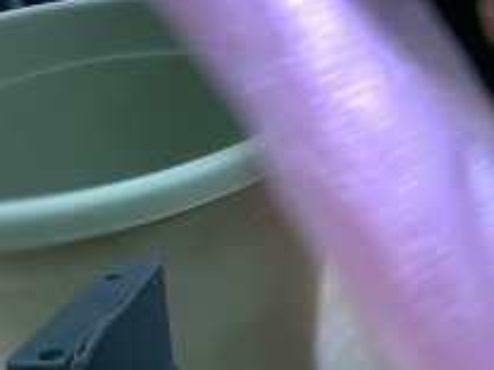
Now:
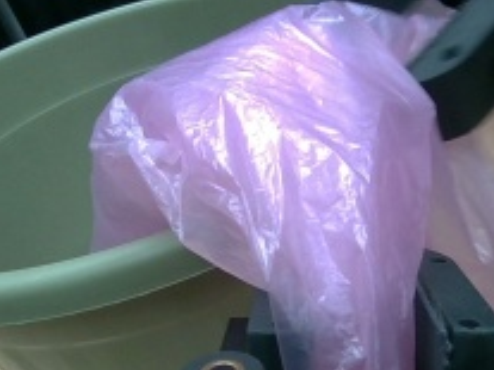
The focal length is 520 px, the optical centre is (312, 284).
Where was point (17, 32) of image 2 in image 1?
[15, 1]
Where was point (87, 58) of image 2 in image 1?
[59, 39]
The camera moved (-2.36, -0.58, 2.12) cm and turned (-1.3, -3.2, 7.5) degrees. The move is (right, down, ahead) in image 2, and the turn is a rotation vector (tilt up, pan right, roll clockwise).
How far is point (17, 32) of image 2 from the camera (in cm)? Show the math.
Same point in image 1: (15, 1)
Lens distortion: small
With the camera's turn undone = (15, 1) rotated by (1.3, 3.2, -7.5) degrees = (15, 34)
Parallax in x = 15 - 17 = -2 px, too small to triangulate
Estimated depth ≈ 170.5 cm
